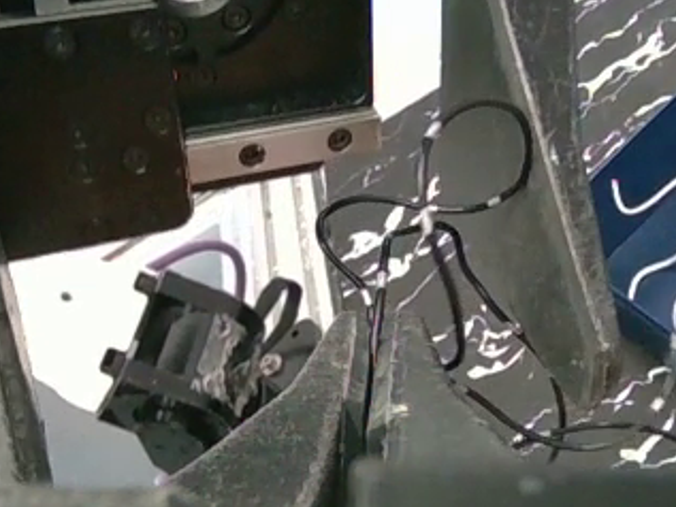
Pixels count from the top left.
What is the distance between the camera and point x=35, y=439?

~133 millimeters

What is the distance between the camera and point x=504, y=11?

~157 millimeters

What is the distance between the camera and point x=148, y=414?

~471 millimeters

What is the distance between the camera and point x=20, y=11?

~176 millimeters

